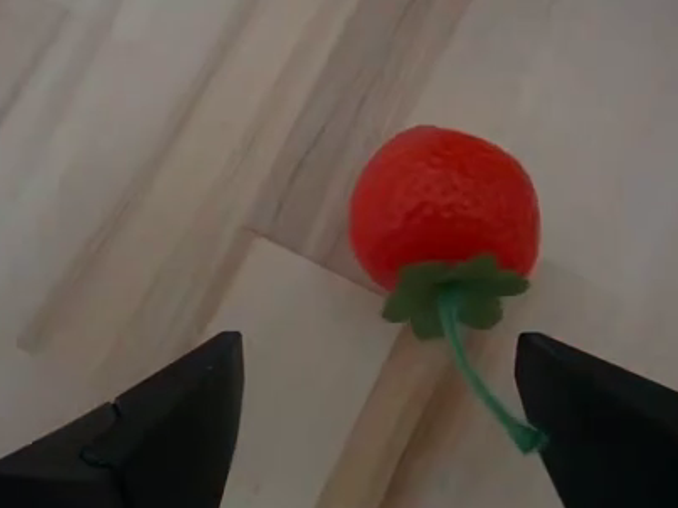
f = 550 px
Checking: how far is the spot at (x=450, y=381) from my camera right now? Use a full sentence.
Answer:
In camera coordinates, the spot at (x=450, y=381) has a depth of 0.130m.
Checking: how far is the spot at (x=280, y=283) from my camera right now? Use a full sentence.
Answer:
In camera coordinates, the spot at (x=280, y=283) has a depth of 0.132m.
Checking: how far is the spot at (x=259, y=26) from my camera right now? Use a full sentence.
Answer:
In camera coordinates, the spot at (x=259, y=26) has a depth of 0.140m.
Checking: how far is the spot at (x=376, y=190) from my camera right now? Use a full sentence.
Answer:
In camera coordinates, the spot at (x=376, y=190) has a depth of 0.108m.
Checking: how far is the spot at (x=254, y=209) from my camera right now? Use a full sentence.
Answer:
In camera coordinates, the spot at (x=254, y=209) has a depth of 0.134m.
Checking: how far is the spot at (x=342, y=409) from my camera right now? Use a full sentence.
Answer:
In camera coordinates, the spot at (x=342, y=409) has a depth of 0.129m.
